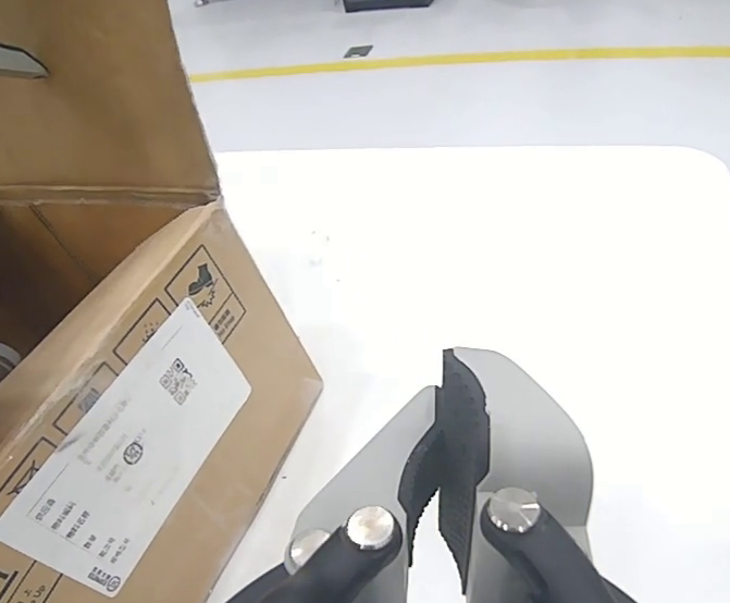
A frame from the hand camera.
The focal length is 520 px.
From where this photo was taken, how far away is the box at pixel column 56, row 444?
Roughly 8.6 inches.

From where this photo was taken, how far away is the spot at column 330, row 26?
Roughly 111.1 inches.

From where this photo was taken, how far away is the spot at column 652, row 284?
Roughly 14.8 inches.

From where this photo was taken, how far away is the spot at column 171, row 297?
Roughly 10.4 inches.

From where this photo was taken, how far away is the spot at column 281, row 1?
Roughly 129.5 inches.

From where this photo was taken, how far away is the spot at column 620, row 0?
Roughly 92.3 inches.

